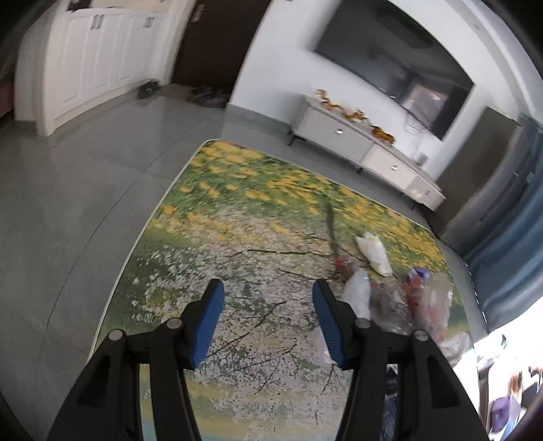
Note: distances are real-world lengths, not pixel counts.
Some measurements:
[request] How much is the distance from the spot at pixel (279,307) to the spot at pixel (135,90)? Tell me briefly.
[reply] Roughly 248.7 centimetres in a straight line.
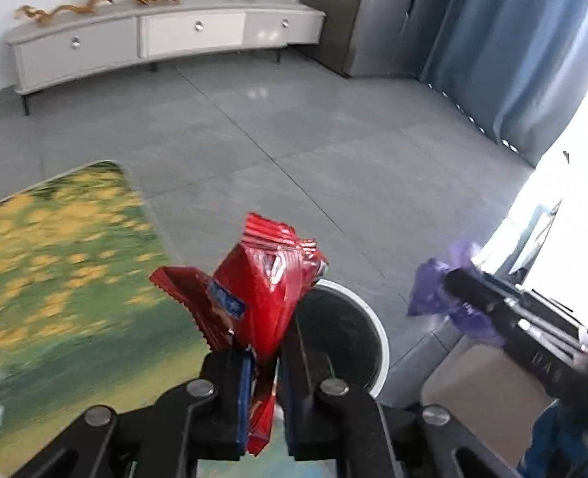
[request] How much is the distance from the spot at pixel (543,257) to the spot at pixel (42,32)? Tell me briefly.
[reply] Roughly 186.8 centimetres in a straight line.
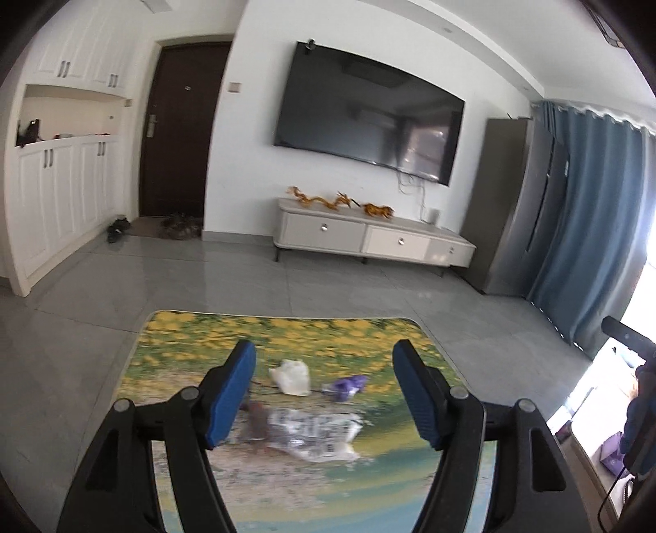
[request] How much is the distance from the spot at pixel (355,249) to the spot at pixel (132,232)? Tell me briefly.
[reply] Roughly 202.2 centimetres in a straight line.
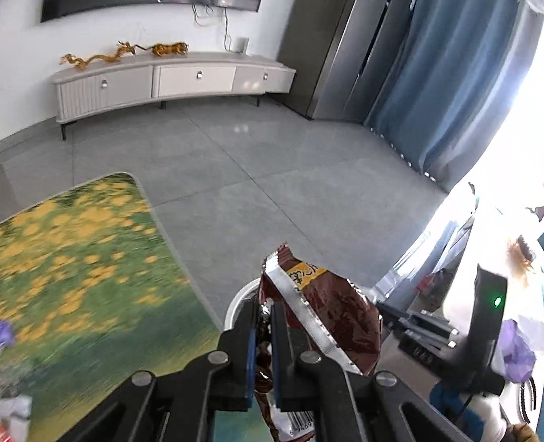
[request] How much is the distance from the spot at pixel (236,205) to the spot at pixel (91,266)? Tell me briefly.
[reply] Roughly 82.0 centimetres in a straight line.
